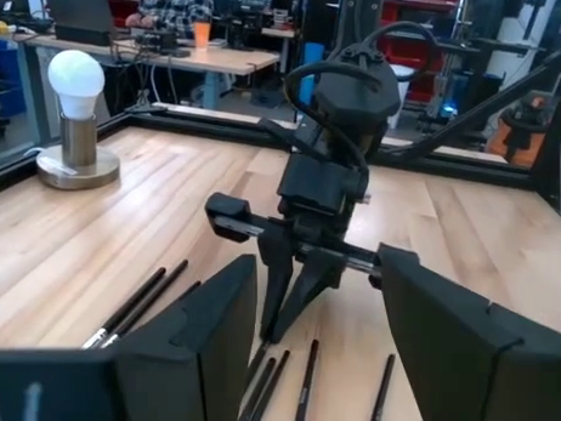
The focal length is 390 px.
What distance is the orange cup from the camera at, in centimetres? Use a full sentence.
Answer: The photo places the orange cup at a depth of 213.7cm.
